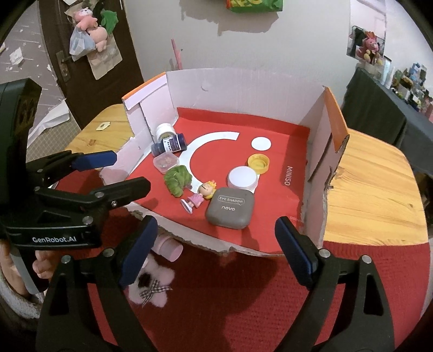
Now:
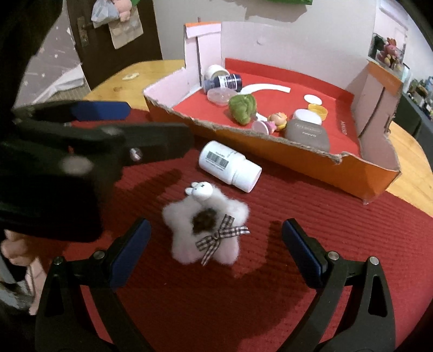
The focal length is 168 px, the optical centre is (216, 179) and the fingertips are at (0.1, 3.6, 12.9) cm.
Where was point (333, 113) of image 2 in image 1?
[281, 158]
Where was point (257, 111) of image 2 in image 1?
[193, 177]
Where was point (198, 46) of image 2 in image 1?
[142, 111]
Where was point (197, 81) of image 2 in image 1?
[150, 141]
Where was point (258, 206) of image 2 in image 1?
[181, 271]
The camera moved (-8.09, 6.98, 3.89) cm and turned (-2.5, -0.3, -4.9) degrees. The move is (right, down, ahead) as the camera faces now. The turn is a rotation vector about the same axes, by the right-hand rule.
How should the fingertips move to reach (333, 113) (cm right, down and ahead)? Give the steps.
In image 1: (281, 158)
Lens distortion: too large to triangulate
Estimated depth: about 20.1 cm
Right of the camera: about 18.4 cm
Down from the camera: about -10.3 cm
Offset = (right, down, depth) - fingertips = (18.4, -10.3, 20.1) - (0.1, 3.6, 12.9) = (18.3, -13.9, 7.2) cm
Between the fingers? no
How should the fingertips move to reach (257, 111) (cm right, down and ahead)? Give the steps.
In image 1: (193, 177)
Lens distortion: small
Corrected for the turn = (193, 177) rotated by (2.5, 0.3, 4.9) degrees = (194, 168)
Parallax in x = 194 - 257 = -63 px
Pixels from centre = 194 - 216 = -22 px
Depth = (focal length * move right - pixels from centre * move ahead) / parallax = (168 * (-8.09) - (-22) * 3.89) / (-63) = (-1359.12 - (-85.58)) / (-63) = -1273.54 / (-63) = 20.2 cm
Right of the camera: about 5.3 cm
Down from the camera: about -8.8 cm
Offset = (right, down, depth) - fingertips = (5.3, -8.8, 20.2) - (0.1, 3.6, 12.9) = (5.2, -12.4, 7.3) cm
Between the fingers? no
